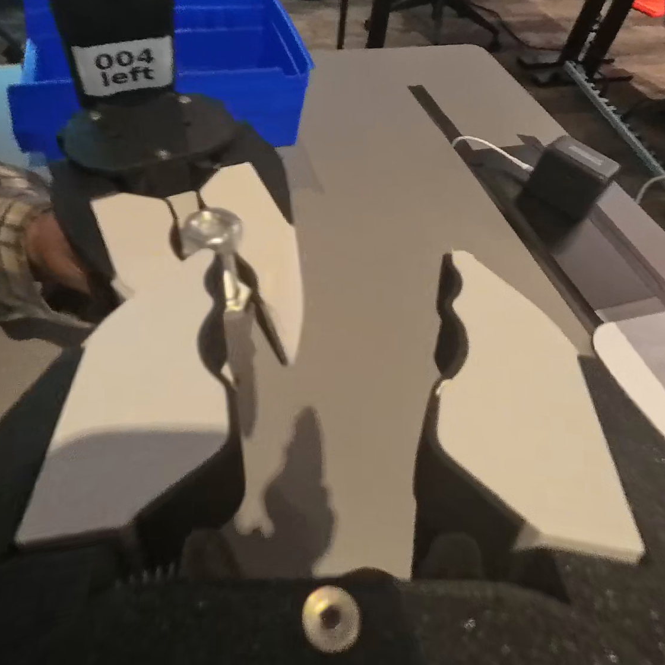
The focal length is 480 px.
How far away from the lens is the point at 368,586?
0.190ft

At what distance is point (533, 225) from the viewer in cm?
51.5

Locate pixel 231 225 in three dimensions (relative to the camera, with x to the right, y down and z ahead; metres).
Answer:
(-0.031, -0.035, 0.148)

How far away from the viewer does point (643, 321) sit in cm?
45.0

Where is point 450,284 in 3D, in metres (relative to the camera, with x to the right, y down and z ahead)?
(0.030, -0.013, 0.120)

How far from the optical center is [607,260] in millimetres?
496

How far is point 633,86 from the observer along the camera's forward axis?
2302 millimetres

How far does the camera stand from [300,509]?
33.6 centimetres

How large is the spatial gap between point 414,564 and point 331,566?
0.175ft

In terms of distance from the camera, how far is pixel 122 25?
17.9 cm

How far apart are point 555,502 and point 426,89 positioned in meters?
0.71

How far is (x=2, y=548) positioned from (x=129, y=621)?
0.072 ft

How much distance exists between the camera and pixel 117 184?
0.643 ft

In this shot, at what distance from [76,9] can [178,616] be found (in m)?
0.20

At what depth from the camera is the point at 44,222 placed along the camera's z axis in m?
0.27

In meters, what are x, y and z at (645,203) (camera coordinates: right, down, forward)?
(1.192, -0.505, 1.765)
